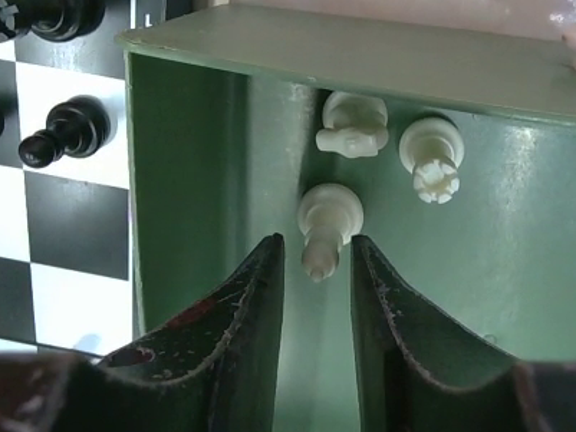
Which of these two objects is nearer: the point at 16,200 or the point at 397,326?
the point at 397,326

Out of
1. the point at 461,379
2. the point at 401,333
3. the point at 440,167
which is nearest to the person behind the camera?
the point at 461,379

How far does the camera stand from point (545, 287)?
0.558ft

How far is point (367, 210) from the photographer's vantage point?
0.555 ft

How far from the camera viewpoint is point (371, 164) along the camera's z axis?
162mm

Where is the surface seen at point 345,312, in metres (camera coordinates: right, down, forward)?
(0.019, 0.031, 0.187)

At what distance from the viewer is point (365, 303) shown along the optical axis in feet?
0.351

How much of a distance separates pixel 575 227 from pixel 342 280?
0.072 metres

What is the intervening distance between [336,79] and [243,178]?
8.8 cm

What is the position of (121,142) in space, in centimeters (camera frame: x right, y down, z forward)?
(-4.5, -2.0, 15.7)

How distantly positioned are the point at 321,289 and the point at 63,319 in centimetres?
8.3

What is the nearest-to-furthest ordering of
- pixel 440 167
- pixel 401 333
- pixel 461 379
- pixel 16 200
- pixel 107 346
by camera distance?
pixel 461 379 < pixel 401 333 < pixel 440 167 < pixel 16 200 < pixel 107 346

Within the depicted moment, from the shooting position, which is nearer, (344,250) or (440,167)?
(440,167)

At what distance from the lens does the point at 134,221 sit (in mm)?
115

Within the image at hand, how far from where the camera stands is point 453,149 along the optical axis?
0.146 meters

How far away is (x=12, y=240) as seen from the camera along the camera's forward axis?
0.179m

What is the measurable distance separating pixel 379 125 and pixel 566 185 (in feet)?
0.201

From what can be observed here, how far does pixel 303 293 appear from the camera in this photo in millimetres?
186

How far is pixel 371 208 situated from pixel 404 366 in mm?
102

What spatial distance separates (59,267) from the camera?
18.0 centimetres

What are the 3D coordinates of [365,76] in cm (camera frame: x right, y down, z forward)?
(1.3, -2.3, 8.9)

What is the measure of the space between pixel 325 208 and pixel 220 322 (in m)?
0.075

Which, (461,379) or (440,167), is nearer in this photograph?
(461,379)
